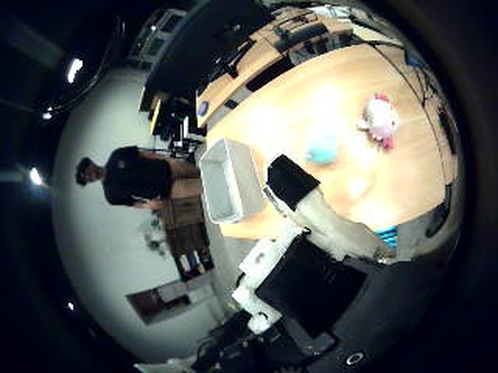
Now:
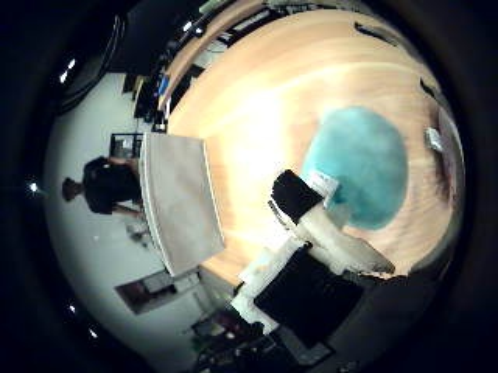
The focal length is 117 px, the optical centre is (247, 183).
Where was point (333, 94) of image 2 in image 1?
[312, 120]
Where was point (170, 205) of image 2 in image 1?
[241, 174]
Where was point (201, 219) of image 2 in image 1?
[254, 185]
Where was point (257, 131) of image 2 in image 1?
[282, 138]
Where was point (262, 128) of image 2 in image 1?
[284, 137]
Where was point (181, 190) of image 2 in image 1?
[244, 168]
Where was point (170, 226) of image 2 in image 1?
[241, 184]
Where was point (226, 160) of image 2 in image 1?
[266, 154]
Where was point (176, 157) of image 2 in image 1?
[240, 152]
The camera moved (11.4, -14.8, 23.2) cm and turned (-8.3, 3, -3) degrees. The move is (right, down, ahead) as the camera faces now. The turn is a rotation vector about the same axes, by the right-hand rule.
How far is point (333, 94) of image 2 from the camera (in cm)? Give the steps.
In image 1: (312, 120)
Lens distortion: too large to triangulate
Depth by eye ~ 11.8 cm
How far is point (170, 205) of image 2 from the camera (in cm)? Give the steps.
In image 1: (241, 174)
Lens distortion: too large to triangulate
Depth by eye ~ 21.3 cm
